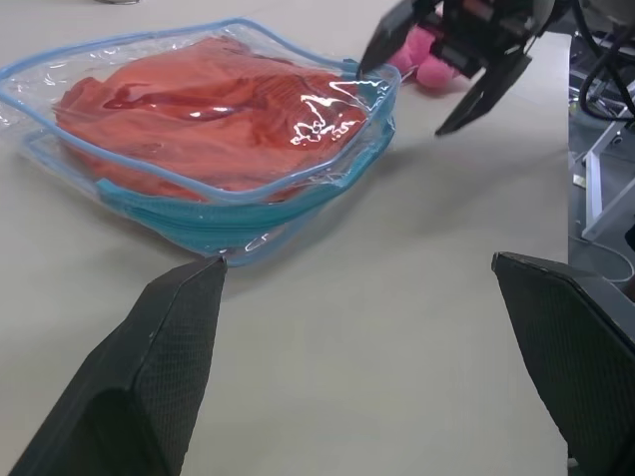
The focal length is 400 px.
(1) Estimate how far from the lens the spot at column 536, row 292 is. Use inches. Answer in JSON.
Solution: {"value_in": 3.2}
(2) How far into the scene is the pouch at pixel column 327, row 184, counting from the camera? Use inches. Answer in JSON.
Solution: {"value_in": 7.7}
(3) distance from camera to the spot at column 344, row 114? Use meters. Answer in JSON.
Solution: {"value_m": 0.242}
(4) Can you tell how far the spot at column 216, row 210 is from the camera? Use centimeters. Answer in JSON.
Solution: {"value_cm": 16.9}
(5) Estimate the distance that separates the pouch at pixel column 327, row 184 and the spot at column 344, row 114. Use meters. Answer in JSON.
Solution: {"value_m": 0.070}
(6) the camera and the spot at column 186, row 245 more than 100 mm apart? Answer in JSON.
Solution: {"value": true}
